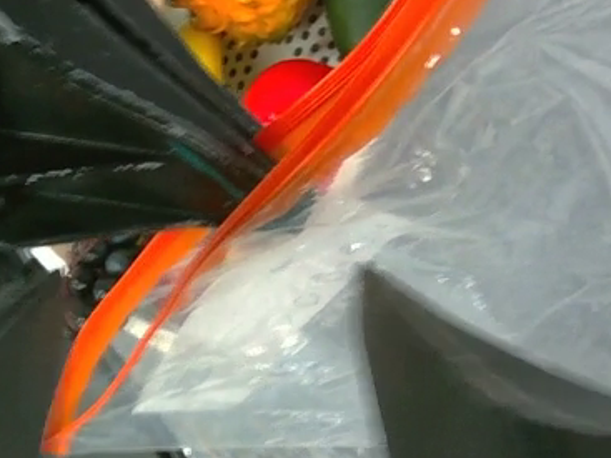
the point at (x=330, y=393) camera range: 41.8 centimeters.
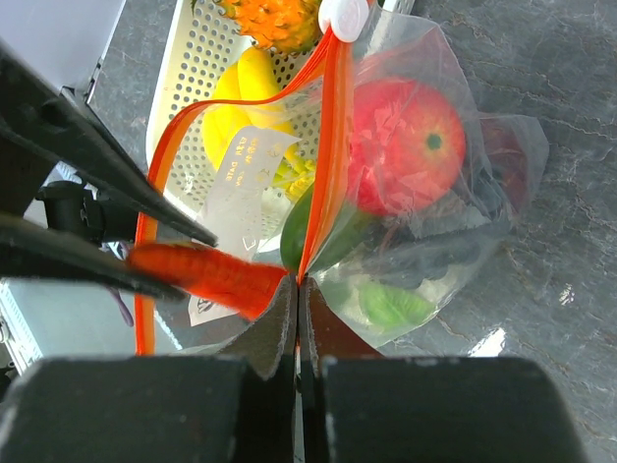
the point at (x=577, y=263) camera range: 30.6 centimeters.
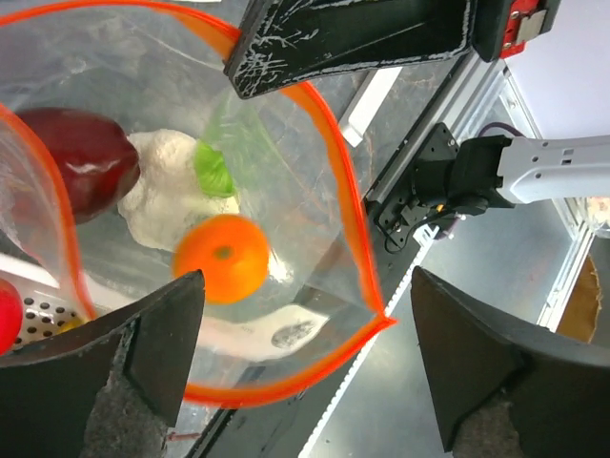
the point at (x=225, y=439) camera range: 41.4 centimeters.
